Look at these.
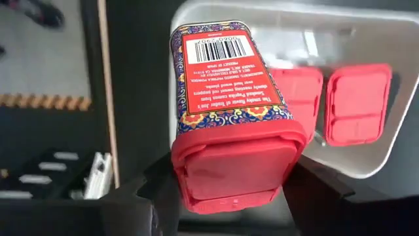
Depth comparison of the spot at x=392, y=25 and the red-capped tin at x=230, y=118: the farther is the spot at x=392, y=25.
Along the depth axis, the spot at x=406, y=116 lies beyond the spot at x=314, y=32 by 6 cm.
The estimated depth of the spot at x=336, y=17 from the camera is 17 cm.
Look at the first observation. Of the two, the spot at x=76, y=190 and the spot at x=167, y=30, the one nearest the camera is the spot at x=167, y=30.
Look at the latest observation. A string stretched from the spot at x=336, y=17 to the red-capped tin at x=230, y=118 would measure 15 cm.
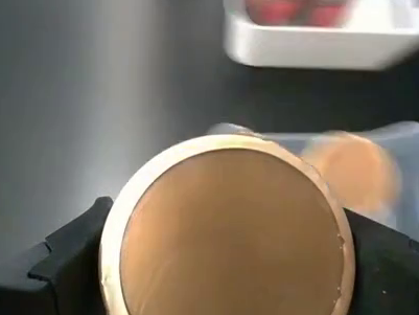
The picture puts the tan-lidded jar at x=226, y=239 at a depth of 8 cm.
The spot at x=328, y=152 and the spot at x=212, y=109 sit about 15 cm from each other.
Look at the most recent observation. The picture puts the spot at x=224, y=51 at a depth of 38 cm.
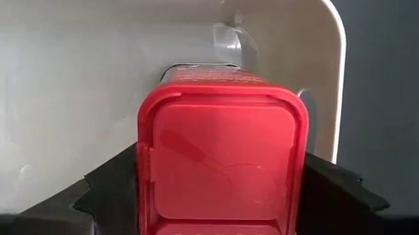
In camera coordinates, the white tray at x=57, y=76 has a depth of 17 cm.
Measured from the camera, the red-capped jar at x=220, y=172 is 8 cm away.
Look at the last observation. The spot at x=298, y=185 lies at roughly 8 cm from the camera.
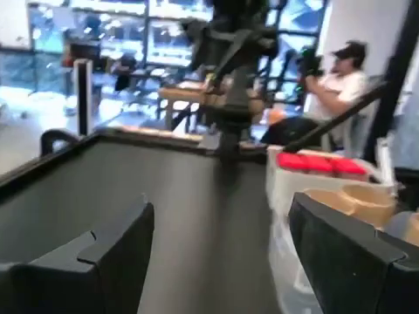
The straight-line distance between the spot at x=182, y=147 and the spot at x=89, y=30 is 362 cm.
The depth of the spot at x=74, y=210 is 37 cm.
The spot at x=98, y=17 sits 350 cm from the camera.
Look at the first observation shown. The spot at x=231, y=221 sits 32 cm from the camera.
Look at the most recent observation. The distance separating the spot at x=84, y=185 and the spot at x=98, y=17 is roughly 375 cm.
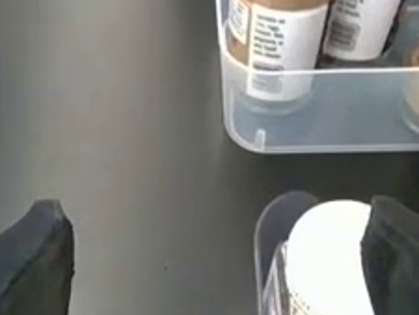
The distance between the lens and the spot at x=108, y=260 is 33 cm.
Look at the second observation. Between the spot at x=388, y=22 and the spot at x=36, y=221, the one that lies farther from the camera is the spot at x=388, y=22.
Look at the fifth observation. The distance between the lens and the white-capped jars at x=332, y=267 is 21 cm.
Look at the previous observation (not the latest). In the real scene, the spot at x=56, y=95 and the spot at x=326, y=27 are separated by 359 cm, point to point.
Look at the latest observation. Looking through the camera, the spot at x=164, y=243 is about 33 cm away.
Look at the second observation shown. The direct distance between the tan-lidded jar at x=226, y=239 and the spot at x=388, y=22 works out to 41 cm.
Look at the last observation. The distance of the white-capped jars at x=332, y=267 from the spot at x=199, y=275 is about 13 cm.
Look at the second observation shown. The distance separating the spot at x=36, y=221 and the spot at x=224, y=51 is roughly 27 cm.
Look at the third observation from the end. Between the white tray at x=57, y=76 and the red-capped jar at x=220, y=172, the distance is 14 cm.
